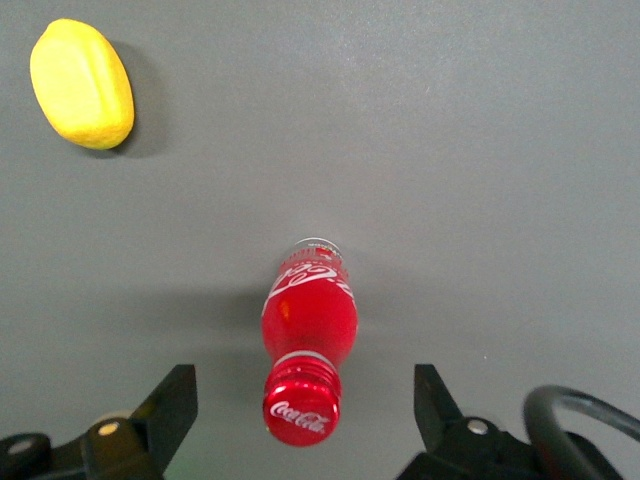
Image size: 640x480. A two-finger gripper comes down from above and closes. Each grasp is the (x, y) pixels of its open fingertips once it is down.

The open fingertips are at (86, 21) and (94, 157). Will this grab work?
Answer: Yes

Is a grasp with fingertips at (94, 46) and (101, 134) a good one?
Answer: No

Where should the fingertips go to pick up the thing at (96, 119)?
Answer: [[88, 21], [106, 157]]

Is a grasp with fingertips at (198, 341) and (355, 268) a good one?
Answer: No

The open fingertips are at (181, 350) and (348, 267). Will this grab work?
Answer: No

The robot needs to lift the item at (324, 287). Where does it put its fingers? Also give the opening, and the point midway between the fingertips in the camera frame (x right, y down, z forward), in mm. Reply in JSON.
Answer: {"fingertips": [[243, 348], [364, 354]], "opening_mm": 49, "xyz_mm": [-8, 45, 157]}

